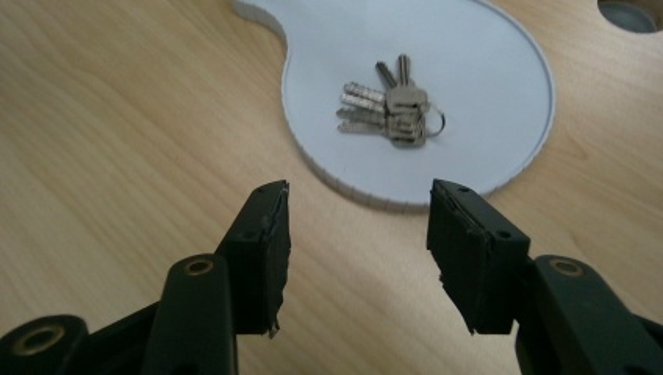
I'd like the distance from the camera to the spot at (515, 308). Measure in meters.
The camera is 0.072 m from the spot at (515, 308).
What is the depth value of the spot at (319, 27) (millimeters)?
Roughly 239 mm from the viewpoint.
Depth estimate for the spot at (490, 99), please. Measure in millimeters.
Its depth is about 210 mm.
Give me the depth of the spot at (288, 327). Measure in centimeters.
The depth is 17.8 cm.
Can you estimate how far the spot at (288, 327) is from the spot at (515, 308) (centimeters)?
13.1 cm or so.
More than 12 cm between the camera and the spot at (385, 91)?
yes
